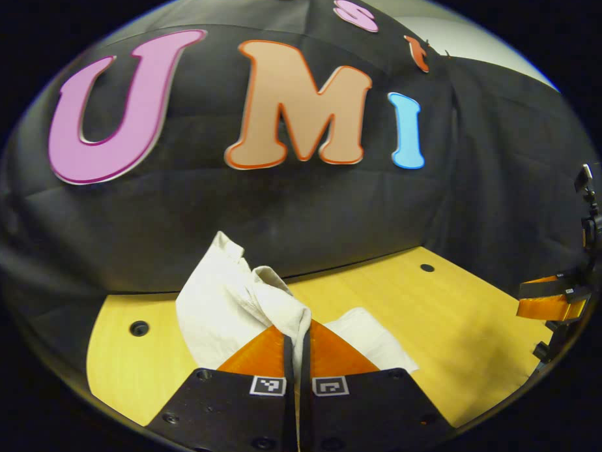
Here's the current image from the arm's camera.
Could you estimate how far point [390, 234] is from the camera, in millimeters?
~563 mm
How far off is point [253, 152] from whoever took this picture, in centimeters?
~31.0 cm
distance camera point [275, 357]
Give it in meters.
~0.080 m
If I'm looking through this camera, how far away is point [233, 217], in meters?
~0.345 m
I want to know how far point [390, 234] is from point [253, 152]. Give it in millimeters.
~449 mm
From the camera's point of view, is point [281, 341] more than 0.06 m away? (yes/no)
yes
